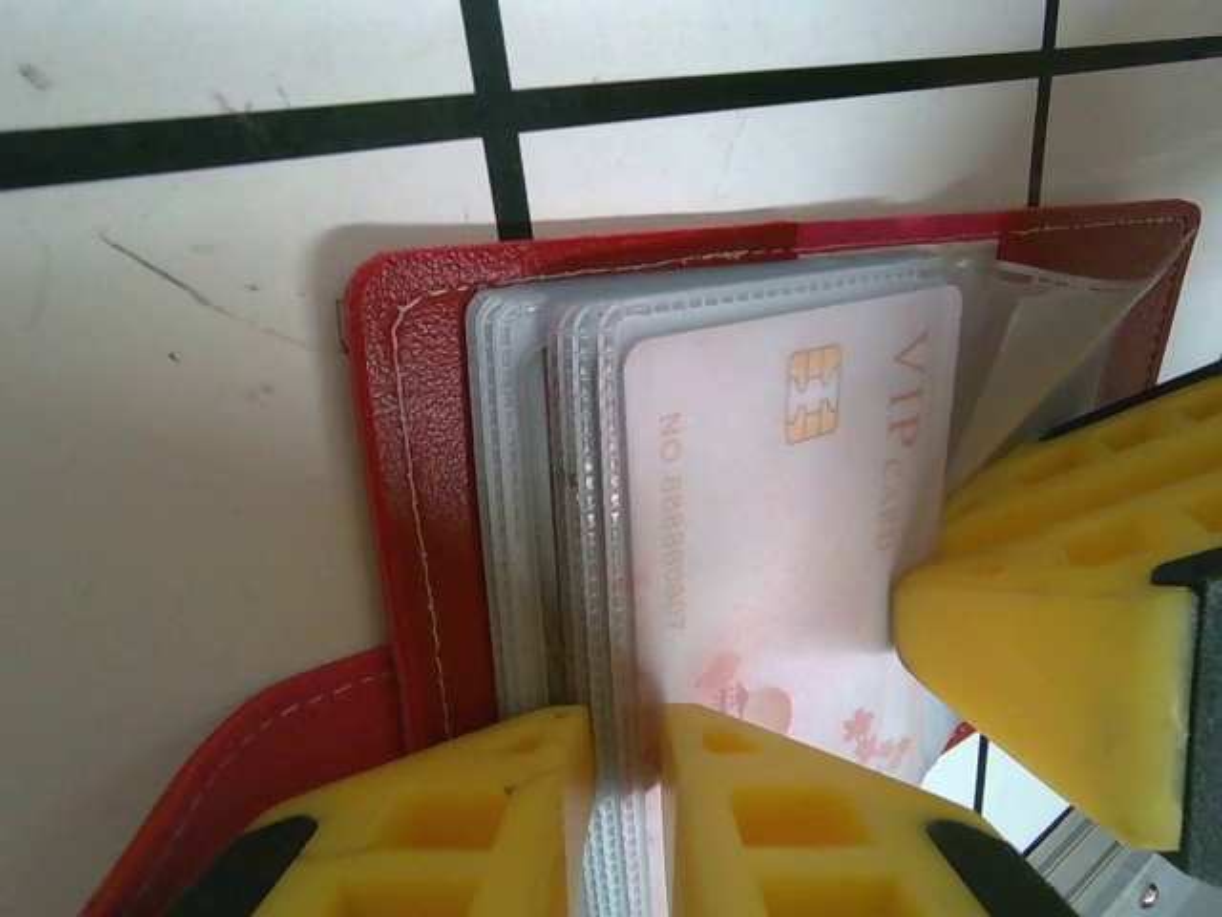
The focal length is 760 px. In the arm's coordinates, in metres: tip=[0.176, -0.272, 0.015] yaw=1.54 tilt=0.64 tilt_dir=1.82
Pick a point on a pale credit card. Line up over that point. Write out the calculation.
Pale credit card: at (787, 434)
Going straight down, the gripper lands at: (618, 738)
Offset right in the image ≈ 0.022 m
Offset up in the image ≈ 0.038 m
Image right, in the arm's axes = (cos(yaw), sin(yaw)) = (cos(1.54), sin(1.54)) = (0.031, 1.000)
Image up, in the arm's axes = (-sin(yaw), cos(yaw)) = (-1.000, 0.031)
Move = offset right × image right + offset up × image up = 0.022 × (0.031, 1.000) + 0.038 × (-1.000, 0.031) = (-0.037, 0.023) m
New position = tip + move = (0.176, -0.272) + (-0.037, 0.023) = (0.139, -0.249) m
Distance to move = √((-0.037)² + 0.023²) = 0.044 m
Already lined up (within 0.02 m)? 0.044 ≥ 0.02, so no
